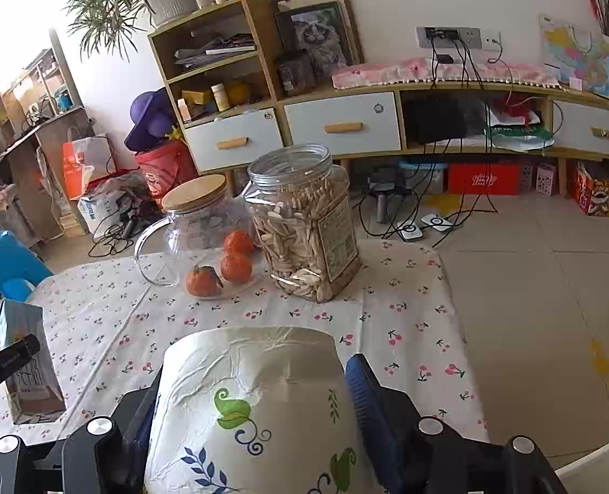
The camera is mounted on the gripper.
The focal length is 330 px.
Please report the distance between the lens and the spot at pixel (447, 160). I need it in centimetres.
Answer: 107.6
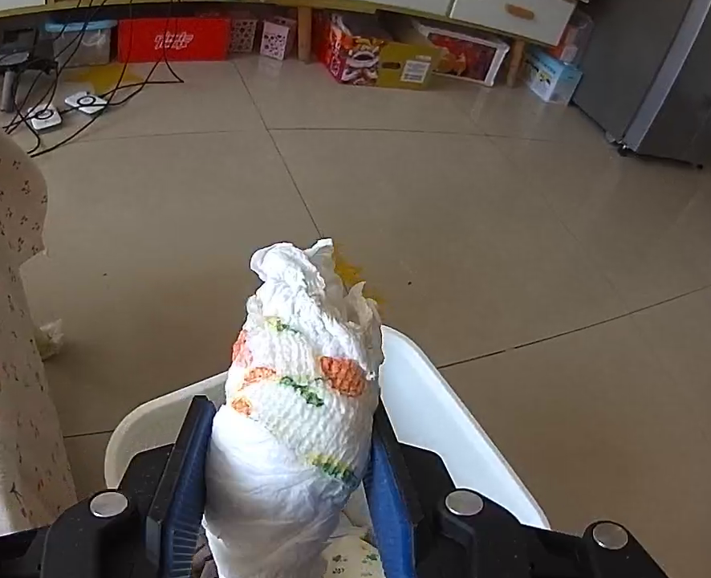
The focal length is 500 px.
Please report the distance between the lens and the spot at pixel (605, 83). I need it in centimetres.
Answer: 145.9
